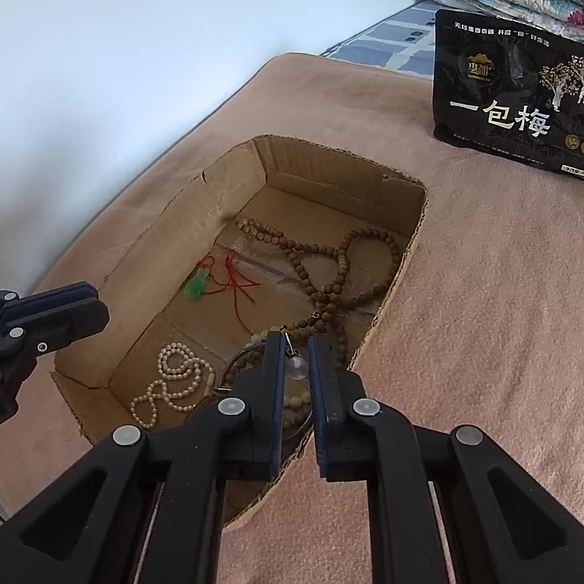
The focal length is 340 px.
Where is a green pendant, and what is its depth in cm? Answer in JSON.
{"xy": [195, 286], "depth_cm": 27.5}
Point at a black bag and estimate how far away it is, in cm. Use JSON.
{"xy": [524, 92], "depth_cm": 24.6}
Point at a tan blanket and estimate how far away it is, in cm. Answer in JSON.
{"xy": [539, 320], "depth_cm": 20.2}
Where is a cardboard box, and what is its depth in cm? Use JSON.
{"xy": [304, 189], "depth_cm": 30.2}
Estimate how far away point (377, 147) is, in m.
0.34
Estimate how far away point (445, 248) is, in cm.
25.8
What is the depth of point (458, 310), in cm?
22.5
